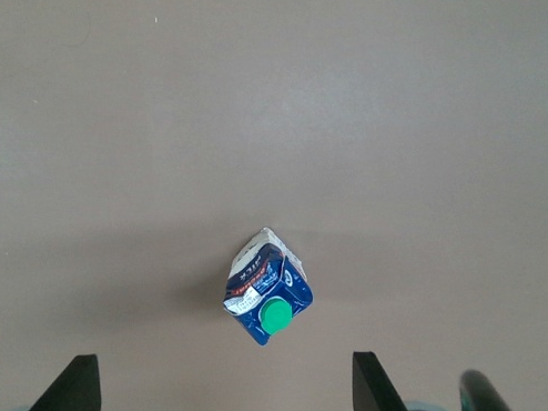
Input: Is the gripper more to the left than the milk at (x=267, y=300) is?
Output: Yes.
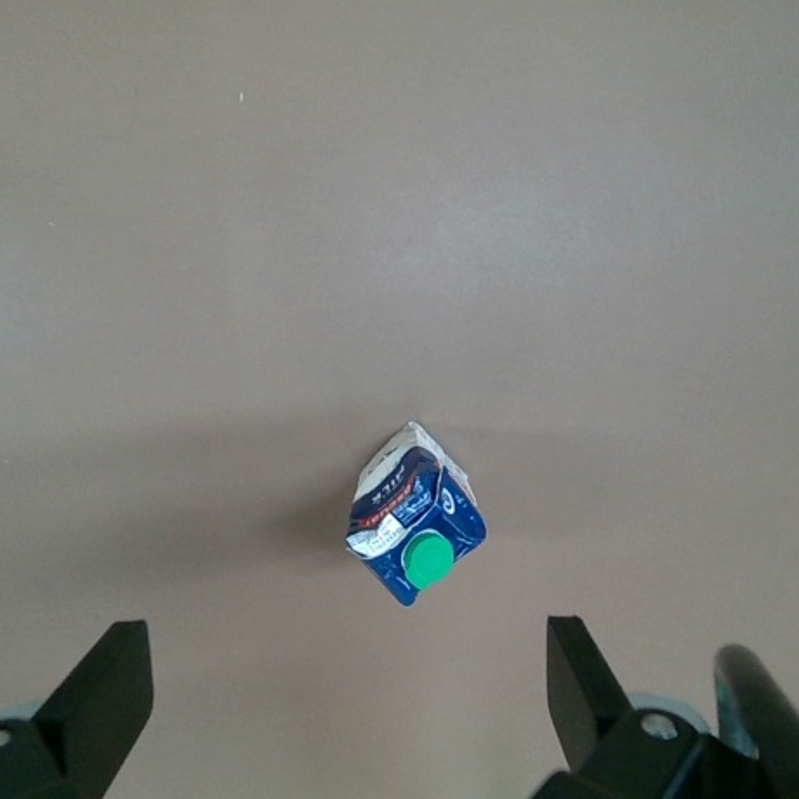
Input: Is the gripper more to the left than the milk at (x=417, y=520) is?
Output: Yes.
